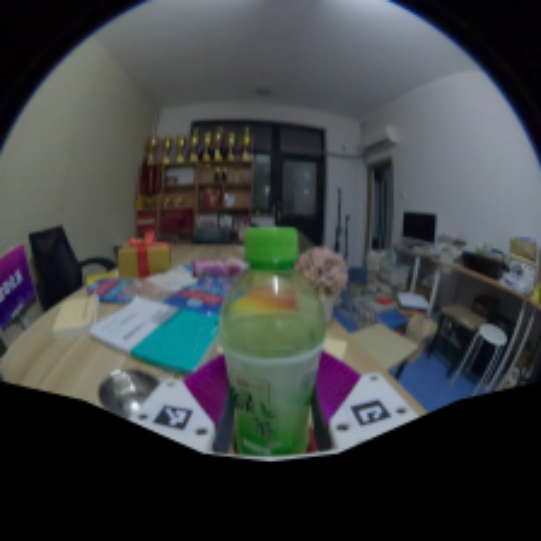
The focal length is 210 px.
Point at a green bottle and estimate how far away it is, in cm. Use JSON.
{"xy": [274, 327], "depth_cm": 8.4}
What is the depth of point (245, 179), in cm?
293.8
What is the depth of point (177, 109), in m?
2.40
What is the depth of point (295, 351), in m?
0.08
